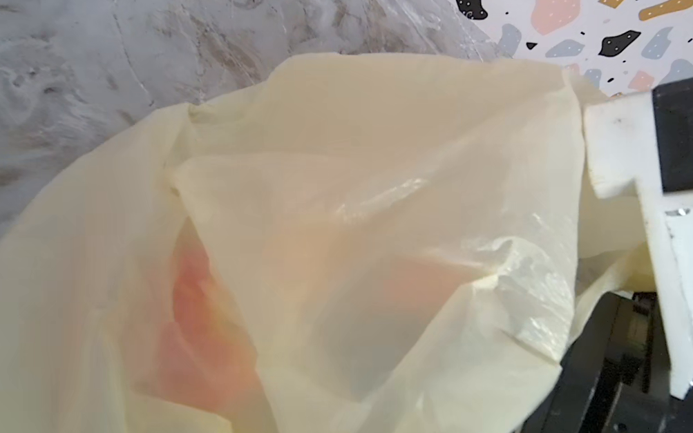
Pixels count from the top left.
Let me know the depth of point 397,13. 405 millimeters
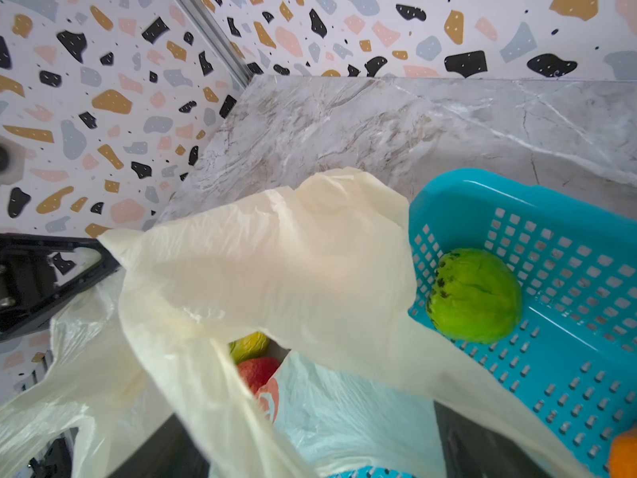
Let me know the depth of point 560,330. 215 millimeters
